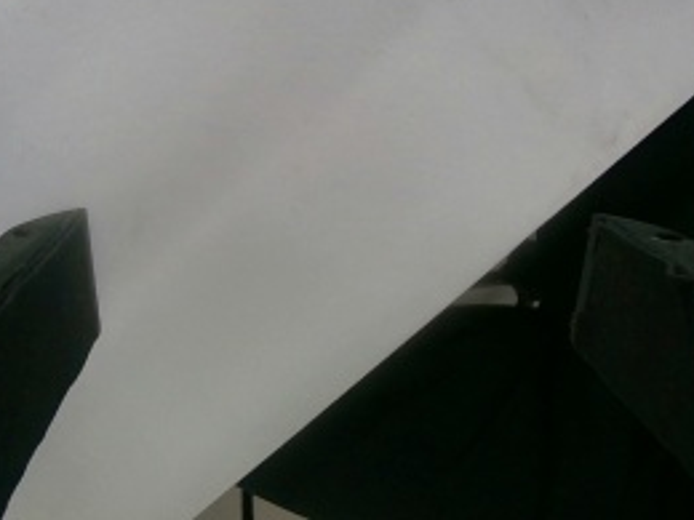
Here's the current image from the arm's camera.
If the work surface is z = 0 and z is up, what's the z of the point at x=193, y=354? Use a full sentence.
The point at x=193, y=354 is 0.0 cm above the work surface.
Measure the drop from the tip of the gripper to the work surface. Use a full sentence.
The tool tip's height over the work surface is 12.3 cm.
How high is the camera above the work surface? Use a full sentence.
The camera is 23.2 cm above the work surface.
